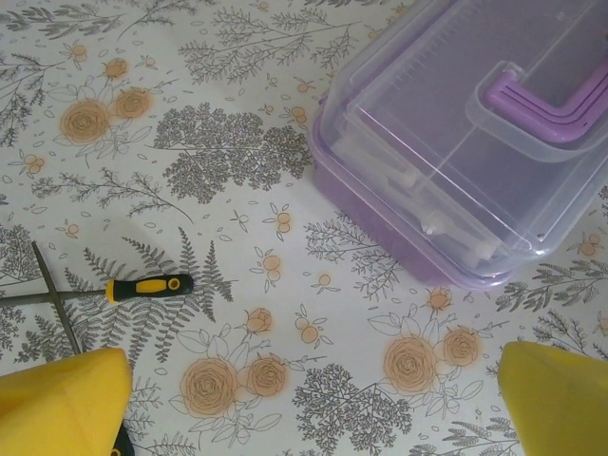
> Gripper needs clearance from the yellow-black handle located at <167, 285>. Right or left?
right
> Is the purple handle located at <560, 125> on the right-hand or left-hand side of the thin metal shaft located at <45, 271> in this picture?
right
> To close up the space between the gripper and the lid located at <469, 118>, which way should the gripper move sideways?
right
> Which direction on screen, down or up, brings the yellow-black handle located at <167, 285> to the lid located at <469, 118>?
up
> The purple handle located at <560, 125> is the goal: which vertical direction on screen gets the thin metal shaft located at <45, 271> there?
up
